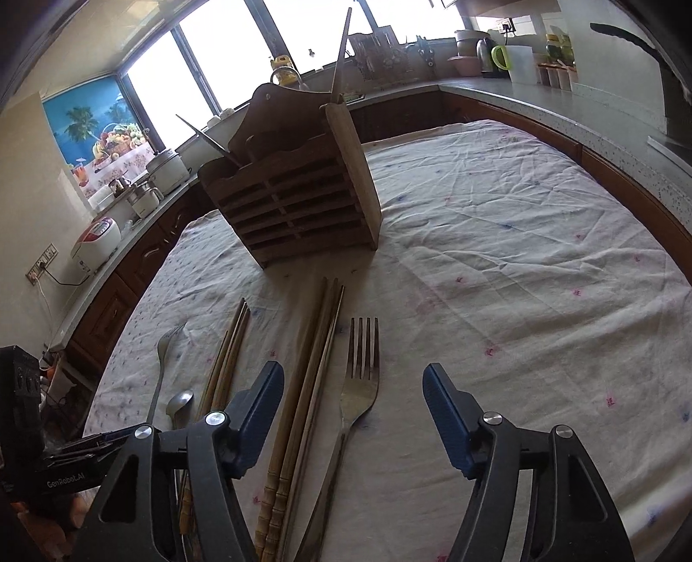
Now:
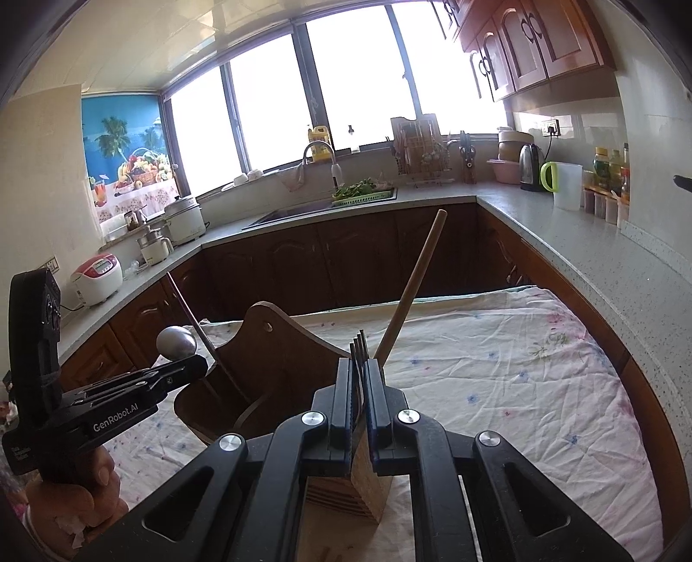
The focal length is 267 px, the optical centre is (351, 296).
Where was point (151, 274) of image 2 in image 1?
[146, 221]
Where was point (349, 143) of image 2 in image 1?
[312, 65]
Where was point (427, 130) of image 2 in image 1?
[384, 40]
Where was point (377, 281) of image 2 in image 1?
hidden
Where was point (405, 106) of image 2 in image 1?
[361, 26]
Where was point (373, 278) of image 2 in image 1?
hidden
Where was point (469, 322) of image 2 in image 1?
[431, 142]
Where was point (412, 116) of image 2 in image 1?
[368, 30]
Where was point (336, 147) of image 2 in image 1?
[300, 71]
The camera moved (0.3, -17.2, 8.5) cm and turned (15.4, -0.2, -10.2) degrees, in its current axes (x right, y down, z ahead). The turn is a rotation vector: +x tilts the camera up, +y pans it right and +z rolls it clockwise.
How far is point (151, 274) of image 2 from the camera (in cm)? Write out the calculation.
In image 1: (146, 221)
Lens distortion: too large to triangulate
Depth ~ 104.1 cm
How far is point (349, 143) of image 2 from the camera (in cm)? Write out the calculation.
In image 1: (312, 65)
Lens distortion: too large to triangulate
Depth ~ 154.8 cm
